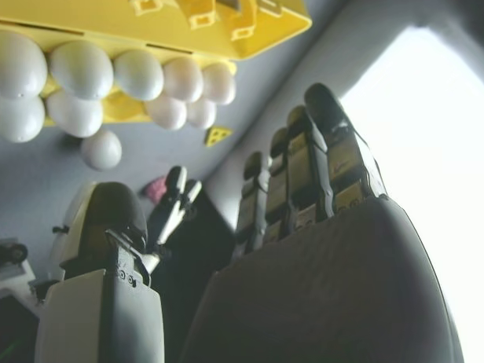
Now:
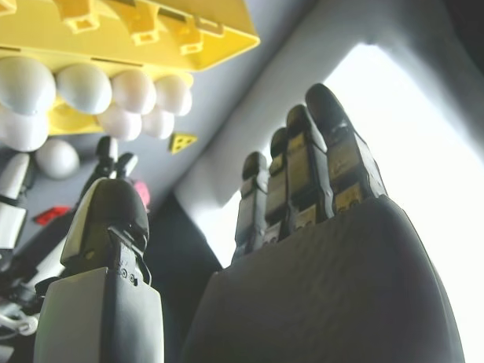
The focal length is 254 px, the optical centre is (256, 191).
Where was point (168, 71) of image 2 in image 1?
[214, 59]
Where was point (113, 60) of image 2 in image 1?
[166, 47]
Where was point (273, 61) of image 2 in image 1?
[312, 50]
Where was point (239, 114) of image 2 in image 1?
[274, 106]
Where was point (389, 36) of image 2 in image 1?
[442, 17]
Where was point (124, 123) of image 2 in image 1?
[172, 112]
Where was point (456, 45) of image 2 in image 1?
out of view
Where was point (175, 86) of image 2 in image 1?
[221, 74]
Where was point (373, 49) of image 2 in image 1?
[423, 33]
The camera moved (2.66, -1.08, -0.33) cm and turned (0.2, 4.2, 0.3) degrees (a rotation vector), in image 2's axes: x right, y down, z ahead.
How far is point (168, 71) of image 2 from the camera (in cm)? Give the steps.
Same point in image 1: (214, 59)
Lens distortion: small
Corrected for the turn = (214, 59) rotated by (-0.2, -4.2, -0.3) degrees = (194, 58)
Shift in x = 194 - 168 = 26 px
Pixels from centre = 194 - 256 = -62 px
Depth = (focal length * move right - pixels from centre * move ahead) / shift = (254 * 2.66 - (-62) * (-0.33)) / 26 = (675.64 - 20.46) / 26 = 655.18 / 26 = 25.2 cm
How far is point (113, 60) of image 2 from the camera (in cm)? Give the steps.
Same point in image 1: (166, 47)
Lens distortion: small
Corrected for the turn = (166, 47) rotated by (-0.2, -4.2, -0.3) degrees = (144, 44)
Shift in x = 144 - 113 = 31 px
Pixels from centre = 144 - 256 = -112 px
Depth = (focal length * move right - pixels from centre * move ahead) / shift = (254 * 2.66 - (-112) * (-0.33)) / 31 = (675.64 - 36.96) / 31 = 638.68 / 31 = 20.6 cm
